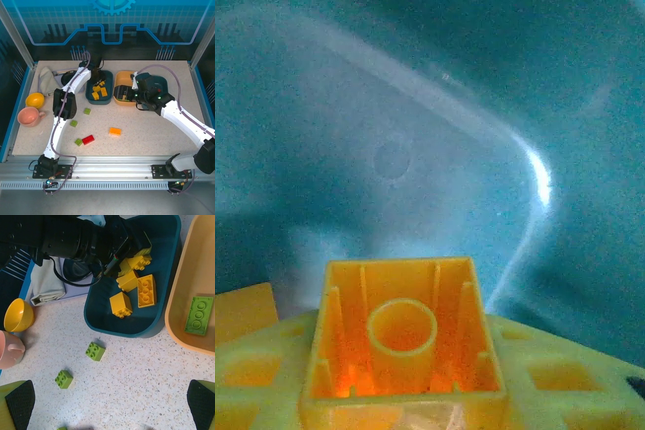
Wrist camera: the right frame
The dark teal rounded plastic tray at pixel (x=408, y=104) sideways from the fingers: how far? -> right by 0.1 centimeters
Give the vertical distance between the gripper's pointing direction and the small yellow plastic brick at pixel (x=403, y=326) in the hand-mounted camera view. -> up by 1.2 centimeters
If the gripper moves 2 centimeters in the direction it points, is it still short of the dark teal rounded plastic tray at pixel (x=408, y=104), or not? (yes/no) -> yes
